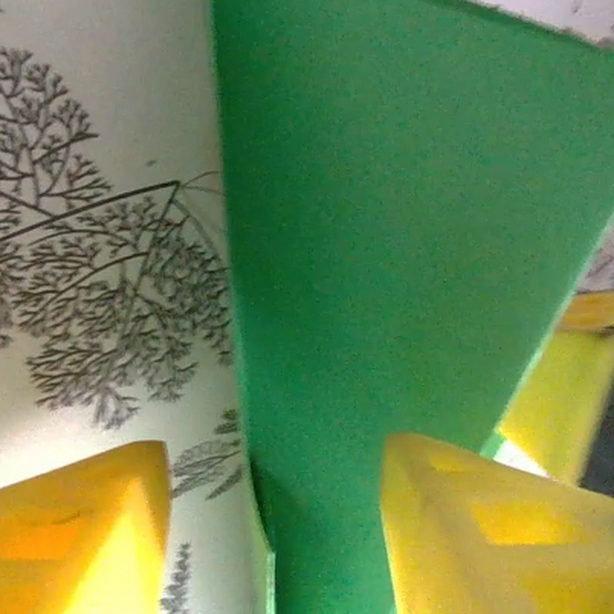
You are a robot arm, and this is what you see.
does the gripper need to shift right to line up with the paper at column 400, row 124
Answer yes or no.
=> Yes.
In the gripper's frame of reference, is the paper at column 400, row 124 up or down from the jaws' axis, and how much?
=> Up: 49 mm.
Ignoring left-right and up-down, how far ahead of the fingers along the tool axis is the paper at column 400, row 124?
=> About 21 mm.
